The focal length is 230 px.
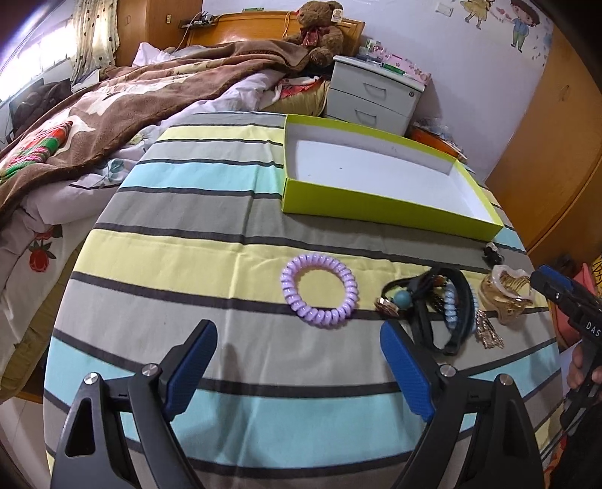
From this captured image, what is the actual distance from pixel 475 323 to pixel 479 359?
0.03 metres

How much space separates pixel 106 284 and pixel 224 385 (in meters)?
0.11

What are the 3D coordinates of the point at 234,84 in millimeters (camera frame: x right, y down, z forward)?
(-189, -525, 533)

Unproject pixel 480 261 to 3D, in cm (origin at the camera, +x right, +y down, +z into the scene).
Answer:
(21.0, 0.3, 20.5)

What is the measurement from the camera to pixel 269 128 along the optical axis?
0.28 m

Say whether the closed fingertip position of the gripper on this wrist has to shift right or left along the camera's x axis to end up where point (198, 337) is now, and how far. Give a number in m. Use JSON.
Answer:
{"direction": "left", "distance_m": 0.044}

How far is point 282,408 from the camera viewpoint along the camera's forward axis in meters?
0.11

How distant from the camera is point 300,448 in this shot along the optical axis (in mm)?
96

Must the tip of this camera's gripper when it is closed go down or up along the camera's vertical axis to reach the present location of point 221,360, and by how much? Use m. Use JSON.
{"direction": "down", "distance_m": 0.024}

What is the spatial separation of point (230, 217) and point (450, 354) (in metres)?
0.20

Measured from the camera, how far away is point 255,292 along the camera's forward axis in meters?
0.15

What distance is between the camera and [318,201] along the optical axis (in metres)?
0.18

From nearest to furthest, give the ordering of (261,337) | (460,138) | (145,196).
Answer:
(261,337), (145,196), (460,138)

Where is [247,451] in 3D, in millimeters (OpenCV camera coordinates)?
(-27, 104, 91)

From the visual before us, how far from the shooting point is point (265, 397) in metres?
0.11

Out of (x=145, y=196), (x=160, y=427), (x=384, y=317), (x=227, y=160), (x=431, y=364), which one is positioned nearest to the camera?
(x=160, y=427)

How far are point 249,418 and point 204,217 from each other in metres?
0.15

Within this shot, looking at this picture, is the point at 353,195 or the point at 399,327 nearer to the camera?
the point at 399,327

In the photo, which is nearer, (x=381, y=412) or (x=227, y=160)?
(x=381, y=412)

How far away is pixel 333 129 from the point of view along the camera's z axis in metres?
0.26

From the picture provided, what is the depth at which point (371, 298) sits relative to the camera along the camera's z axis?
159mm

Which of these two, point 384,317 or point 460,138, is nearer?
point 384,317

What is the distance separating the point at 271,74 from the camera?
0.65 metres

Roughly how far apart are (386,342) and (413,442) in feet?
0.27

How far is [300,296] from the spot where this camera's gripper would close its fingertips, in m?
0.02

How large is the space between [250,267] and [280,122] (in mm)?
251

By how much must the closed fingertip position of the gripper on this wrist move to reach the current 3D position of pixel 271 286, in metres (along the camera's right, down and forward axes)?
(-0.017, -0.017, 0.021)
